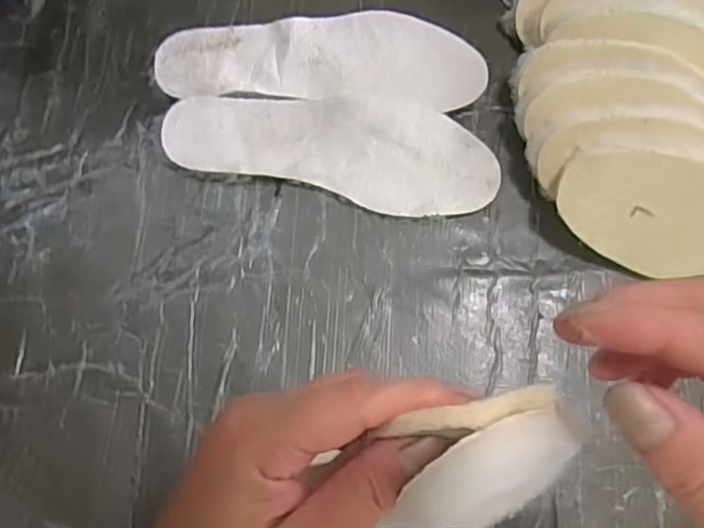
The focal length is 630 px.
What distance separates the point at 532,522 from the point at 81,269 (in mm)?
422

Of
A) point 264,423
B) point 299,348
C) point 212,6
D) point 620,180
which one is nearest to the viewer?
point 264,423

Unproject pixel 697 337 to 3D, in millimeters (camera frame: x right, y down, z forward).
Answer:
(93, 20, 168)

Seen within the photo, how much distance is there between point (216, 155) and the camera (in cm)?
54.4

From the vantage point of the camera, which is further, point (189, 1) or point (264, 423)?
point (189, 1)

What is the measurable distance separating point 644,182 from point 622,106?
0.060m

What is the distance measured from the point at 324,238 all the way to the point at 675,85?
29.9 cm

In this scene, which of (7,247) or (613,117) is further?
(7,247)

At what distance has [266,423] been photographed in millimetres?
197

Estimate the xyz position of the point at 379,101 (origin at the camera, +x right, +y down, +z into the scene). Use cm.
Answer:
(2.3, -13.7, 53.6)

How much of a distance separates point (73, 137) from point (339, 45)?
0.249m

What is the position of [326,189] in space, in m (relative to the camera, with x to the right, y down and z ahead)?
(-0.022, -0.063, 0.536)

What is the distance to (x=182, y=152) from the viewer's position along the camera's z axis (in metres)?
0.542

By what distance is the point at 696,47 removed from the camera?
48.7cm

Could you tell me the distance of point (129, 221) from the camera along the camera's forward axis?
544 mm

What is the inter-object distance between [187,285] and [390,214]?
0.181 metres

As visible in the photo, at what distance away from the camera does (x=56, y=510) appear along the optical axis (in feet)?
1.609

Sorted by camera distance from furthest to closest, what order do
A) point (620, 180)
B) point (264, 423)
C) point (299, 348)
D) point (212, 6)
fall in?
point (212, 6) > point (299, 348) > point (620, 180) > point (264, 423)

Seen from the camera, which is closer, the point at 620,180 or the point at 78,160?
the point at 620,180

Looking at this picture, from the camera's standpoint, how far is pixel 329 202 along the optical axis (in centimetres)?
54.1

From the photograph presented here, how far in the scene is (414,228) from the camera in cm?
53.3

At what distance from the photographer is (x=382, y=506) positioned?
0.205m

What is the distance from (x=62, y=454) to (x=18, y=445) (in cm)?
3.7
